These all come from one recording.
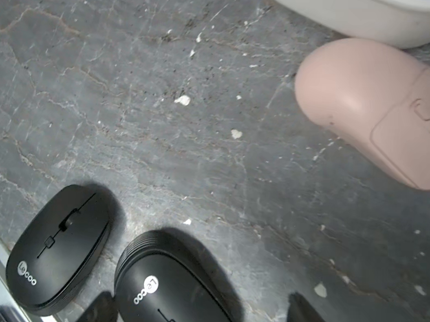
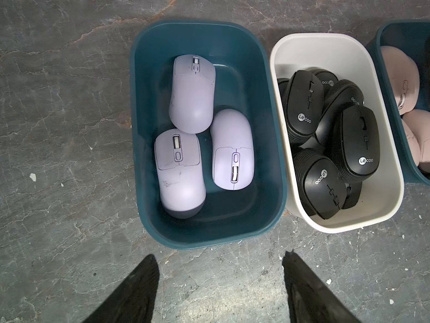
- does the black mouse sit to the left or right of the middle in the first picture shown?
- left
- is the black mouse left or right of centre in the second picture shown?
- right
